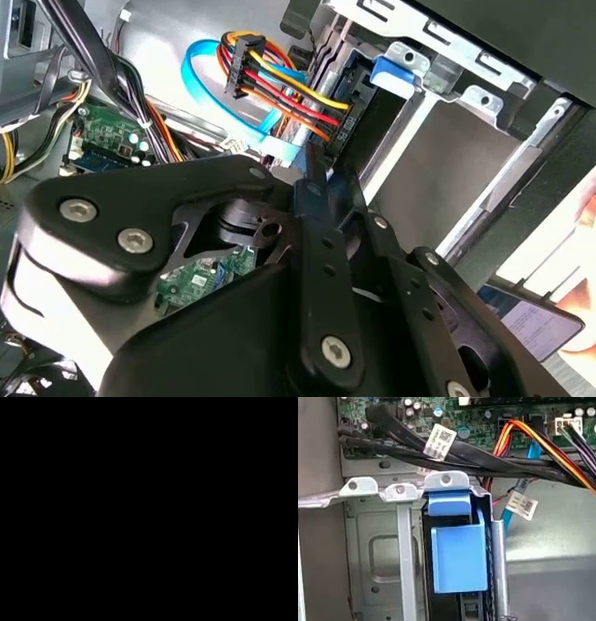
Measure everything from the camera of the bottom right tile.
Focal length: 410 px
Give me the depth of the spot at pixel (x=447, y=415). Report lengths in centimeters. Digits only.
29.1
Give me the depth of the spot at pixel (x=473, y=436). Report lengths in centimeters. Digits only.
29.2
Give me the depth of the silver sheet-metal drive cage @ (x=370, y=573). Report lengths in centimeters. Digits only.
31.8
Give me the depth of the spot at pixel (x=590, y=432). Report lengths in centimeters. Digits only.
29.1
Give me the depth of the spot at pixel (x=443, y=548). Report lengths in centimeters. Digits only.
16.0
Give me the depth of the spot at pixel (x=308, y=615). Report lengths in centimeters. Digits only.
21.4
